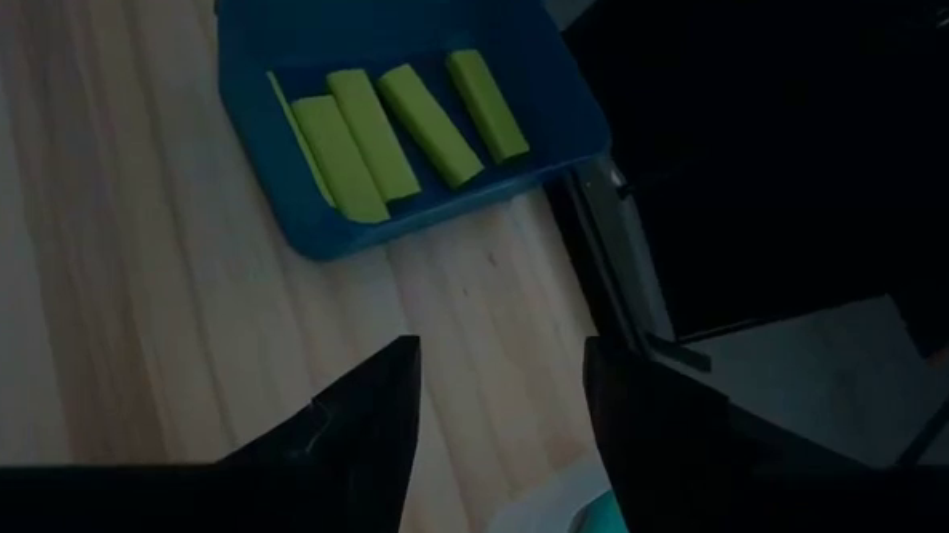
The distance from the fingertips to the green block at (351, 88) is 21.2 centimetres.
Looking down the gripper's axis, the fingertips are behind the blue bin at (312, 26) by 18.1 centimetres.
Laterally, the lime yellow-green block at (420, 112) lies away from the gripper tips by 3.0 centimetres to the left.
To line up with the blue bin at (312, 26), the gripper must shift left.
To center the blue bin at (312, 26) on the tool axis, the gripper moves 8.0 centimetres to the left and 7.8 centimetres up.
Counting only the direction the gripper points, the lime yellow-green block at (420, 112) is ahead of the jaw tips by 21.2 centimetres.
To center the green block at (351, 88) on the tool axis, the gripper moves 6.6 centimetres to the left and 4.8 centimetres up.
